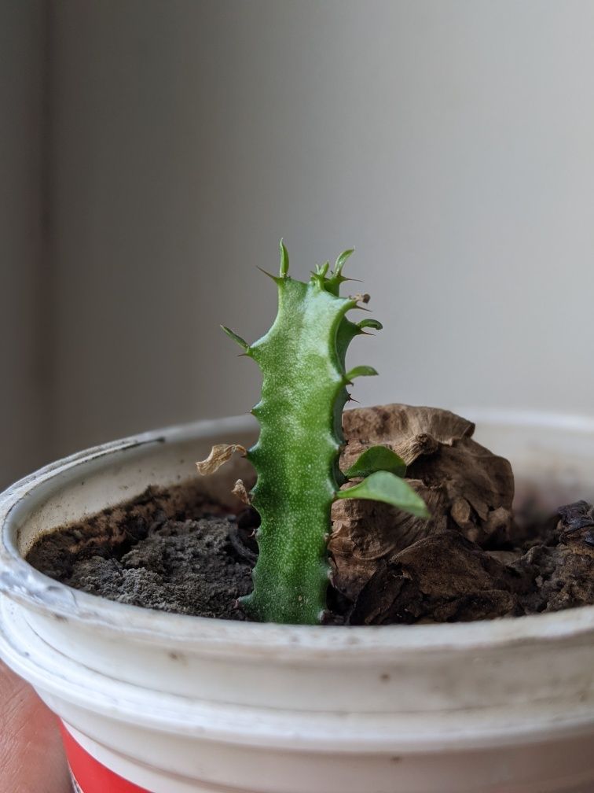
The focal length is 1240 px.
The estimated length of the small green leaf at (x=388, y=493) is 13 mm.
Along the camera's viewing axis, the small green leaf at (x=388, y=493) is 181 mm out.
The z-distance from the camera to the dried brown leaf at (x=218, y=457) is 220 mm.
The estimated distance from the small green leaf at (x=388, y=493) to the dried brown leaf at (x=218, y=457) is 47 mm.
